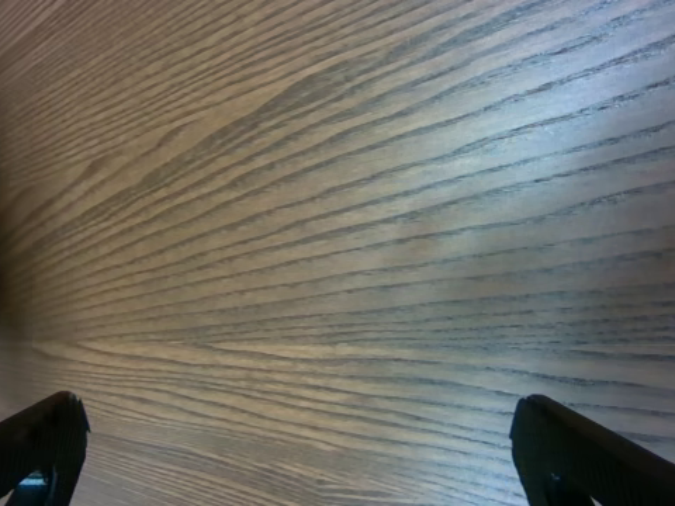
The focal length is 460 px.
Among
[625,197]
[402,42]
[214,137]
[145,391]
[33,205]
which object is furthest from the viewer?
[33,205]

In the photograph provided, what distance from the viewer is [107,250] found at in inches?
11.20

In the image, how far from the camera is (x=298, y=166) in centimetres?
20.4

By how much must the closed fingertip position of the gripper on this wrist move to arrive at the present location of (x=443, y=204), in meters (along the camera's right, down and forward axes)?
(0.048, -0.053, 0.083)

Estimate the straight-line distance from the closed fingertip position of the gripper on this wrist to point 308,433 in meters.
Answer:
0.15

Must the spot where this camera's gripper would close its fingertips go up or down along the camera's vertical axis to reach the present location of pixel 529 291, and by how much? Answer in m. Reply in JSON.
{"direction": "up", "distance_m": 0.021}

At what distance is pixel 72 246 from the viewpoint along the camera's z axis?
302 mm

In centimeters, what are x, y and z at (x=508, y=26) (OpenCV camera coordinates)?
(5.7, -7.6, 15.6)

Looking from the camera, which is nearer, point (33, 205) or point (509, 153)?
point (509, 153)

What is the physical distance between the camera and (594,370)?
0.17m

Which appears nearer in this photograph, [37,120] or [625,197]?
[625,197]

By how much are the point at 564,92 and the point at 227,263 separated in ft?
0.54

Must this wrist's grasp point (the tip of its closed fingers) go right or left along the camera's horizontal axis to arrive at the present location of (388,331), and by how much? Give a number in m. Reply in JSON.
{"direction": "right", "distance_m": 0.030}

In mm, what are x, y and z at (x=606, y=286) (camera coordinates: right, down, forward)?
(89, 11, 158)

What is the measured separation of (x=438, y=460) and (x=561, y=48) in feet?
0.54

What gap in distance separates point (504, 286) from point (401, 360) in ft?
0.18

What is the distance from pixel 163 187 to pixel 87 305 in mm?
123

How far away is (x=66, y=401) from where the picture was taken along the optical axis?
0.277 feet

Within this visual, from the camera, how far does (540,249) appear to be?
0.541ft

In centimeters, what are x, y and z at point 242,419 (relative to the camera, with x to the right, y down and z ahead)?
(-5.4, 9.4, 25.4)

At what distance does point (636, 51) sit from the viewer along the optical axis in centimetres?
14.2

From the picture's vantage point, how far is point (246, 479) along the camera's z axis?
261mm

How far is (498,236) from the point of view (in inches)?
6.72

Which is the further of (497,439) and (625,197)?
(497,439)

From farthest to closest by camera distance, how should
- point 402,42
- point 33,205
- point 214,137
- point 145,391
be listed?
point 33,205
point 145,391
point 214,137
point 402,42

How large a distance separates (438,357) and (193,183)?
14.9 centimetres

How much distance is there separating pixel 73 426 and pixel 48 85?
27.9 centimetres
